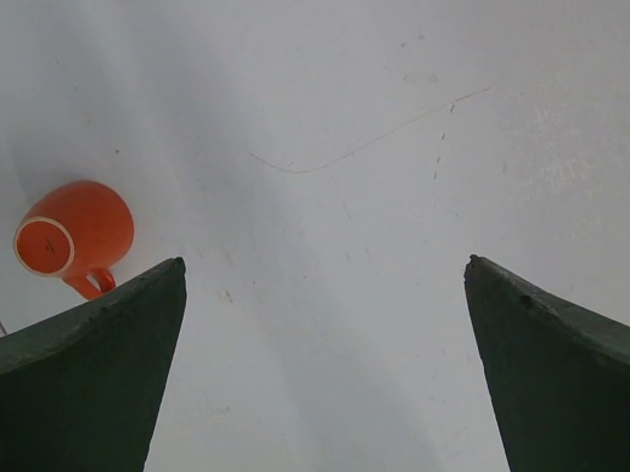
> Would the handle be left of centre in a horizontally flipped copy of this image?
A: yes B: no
B
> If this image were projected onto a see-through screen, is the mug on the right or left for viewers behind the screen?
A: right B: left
A
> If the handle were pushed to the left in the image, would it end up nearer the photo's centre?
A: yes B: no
B
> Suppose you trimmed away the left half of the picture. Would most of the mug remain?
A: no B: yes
A
